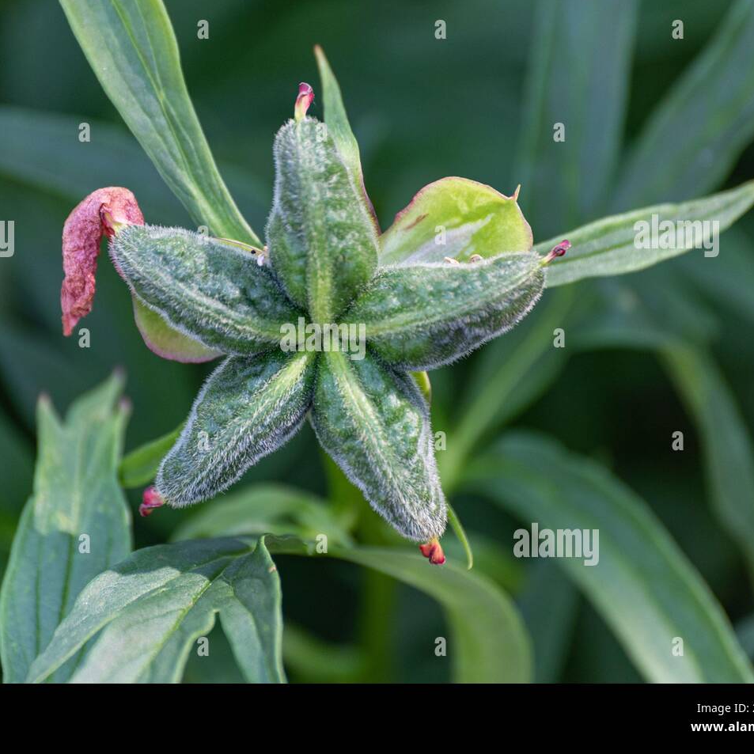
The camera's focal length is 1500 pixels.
Give the depth of the spot at pixel x=348, y=407 relative to the camera. Round it.
=> Roughly 21cm.
Determine whether the lance-shaped leaf @ x=64, y=524 is positioned at a distance of less than 10cm from the camera.
=> No.
What is the distance between the camera and the star-shaped seed pod? Round it.
=> Roughly 21cm.
Can you estimate how far the lance-shaped leaf @ x=64, y=524 is from the star-shaped seed pod @ x=318, y=323? Round it.
=> Roughly 6cm.
Let me check the distance from the spot at pixel x=179, y=486 to the spot at pixel x=706, y=118. Round it.
=> Roughly 15cm.
What's the depth of the spot at pixel x=706, y=118 in this frame? Round it.
=> Roughly 30cm.
Guess how far the spot at pixel x=179, y=486 is from the lens. Round it.
=> Roughly 21cm.
